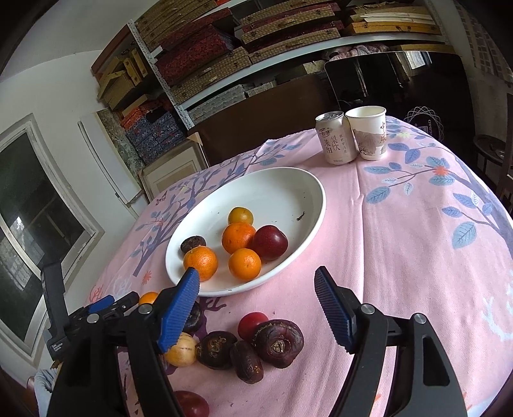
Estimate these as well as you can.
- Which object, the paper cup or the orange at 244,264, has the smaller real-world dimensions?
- the orange
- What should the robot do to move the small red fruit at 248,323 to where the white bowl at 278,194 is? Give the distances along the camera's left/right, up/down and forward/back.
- 1.7 inches right, 5.3 inches up and 6.7 inches forward
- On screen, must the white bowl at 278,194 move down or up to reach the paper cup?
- up
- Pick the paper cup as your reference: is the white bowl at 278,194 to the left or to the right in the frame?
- left
